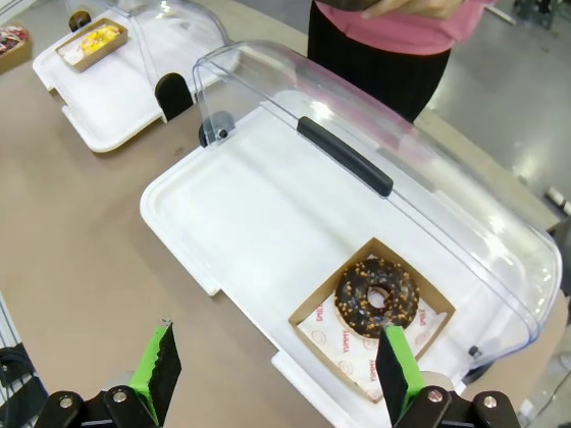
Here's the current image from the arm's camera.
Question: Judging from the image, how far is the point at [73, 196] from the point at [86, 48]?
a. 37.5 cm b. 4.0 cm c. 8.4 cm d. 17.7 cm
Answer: a.

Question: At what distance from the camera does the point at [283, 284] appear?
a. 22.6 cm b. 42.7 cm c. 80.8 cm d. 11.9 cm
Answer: b.

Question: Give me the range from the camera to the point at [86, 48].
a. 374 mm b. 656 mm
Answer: b.

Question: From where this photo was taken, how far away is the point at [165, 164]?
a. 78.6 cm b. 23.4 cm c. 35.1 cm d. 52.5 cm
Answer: d.

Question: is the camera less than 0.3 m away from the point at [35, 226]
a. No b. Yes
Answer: a.

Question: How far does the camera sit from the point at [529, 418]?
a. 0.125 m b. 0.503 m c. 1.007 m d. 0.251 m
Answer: c.

